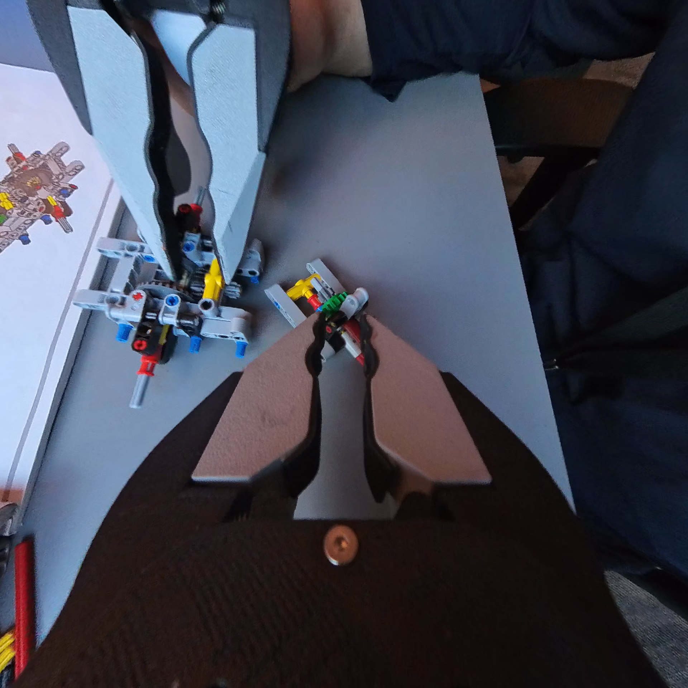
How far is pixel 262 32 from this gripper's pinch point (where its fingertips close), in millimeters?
118

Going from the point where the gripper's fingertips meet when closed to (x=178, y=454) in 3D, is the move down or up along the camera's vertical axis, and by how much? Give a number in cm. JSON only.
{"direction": "down", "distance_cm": 4.1}

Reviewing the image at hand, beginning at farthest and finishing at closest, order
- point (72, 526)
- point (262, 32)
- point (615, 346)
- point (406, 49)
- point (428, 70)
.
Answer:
point (428, 70)
point (406, 49)
point (615, 346)
point (72, 526)
point (262, 32)

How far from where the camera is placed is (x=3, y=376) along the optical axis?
142mm

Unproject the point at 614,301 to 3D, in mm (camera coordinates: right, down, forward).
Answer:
(179, -28, 191)

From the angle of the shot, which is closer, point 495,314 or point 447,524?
point 447,524

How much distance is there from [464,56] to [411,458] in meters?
0.33

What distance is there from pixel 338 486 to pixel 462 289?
0.15 m

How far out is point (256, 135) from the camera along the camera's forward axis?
0.12m

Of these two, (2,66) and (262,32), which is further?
(2,66)

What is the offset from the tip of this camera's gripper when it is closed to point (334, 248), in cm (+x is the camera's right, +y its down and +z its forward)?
(-0.6, -5.1, 4.5)

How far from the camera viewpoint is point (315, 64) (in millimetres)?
197

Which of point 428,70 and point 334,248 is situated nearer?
point 334,248

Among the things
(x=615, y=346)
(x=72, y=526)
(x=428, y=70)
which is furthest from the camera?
(x=428, y=70)

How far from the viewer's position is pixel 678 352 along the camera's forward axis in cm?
15.7

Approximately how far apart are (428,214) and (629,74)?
186.6 centimetres

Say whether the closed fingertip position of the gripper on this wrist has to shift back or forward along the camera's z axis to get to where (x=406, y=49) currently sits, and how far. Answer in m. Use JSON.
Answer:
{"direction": "forward", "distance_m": 0.072}

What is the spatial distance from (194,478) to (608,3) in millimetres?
370

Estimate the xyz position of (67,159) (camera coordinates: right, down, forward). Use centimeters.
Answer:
(-17.2, -11.5, 18.0)

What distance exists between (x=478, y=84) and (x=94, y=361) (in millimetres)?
378

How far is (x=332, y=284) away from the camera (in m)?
0.17

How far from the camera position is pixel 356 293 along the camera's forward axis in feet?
0.51

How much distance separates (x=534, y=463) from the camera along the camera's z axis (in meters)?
0.07

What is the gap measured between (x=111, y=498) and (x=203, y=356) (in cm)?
7.9

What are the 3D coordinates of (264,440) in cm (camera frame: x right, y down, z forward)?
(-2.0, 2.4, 7.2)

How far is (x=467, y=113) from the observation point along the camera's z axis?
25.6 centimetres

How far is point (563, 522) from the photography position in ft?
0.19
